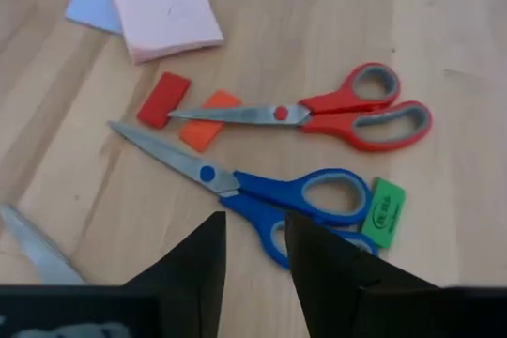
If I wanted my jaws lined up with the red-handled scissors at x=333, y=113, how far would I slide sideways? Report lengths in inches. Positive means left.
-2.7
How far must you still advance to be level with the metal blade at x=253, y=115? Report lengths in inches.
4.8
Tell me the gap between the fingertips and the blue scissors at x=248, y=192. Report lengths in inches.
3.4
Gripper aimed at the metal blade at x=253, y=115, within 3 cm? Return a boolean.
True
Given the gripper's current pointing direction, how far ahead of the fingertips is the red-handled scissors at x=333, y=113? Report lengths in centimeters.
13.1
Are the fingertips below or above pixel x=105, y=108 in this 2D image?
Below
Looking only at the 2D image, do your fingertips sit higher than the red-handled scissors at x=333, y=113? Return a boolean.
False
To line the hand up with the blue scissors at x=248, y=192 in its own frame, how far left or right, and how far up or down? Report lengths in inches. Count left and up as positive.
(-0.1, -1.0)
